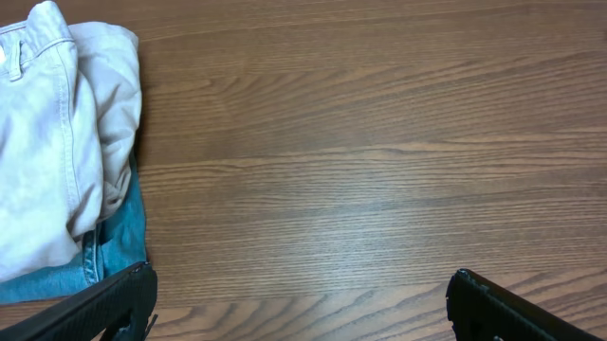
In this photo, does the spot at pixel (x=118, y=98) lie less than 90 centimeters from the point the shot was taken from? True or false?
=> True.
Which has the larger depth value, the spot at pixel (x=324, y=289) or the spot at pixel (x=102, y=24)?
=> The spot at pixel (x=102, y=24).
How far does the spot at pixel (x=177, y=268) lie from the point of view of this shot?
=> 32.1 centimeters.
Tell me how far it is between the spot at pixel (x=468, y=90) and the spot at pixel (x=351, y=197).
=> 22.3 centimeters.
how far is it the spot at pixel (x=177, y=268) to the spot at pixel (x=324, y=289)
=> 15.5 centimeters.
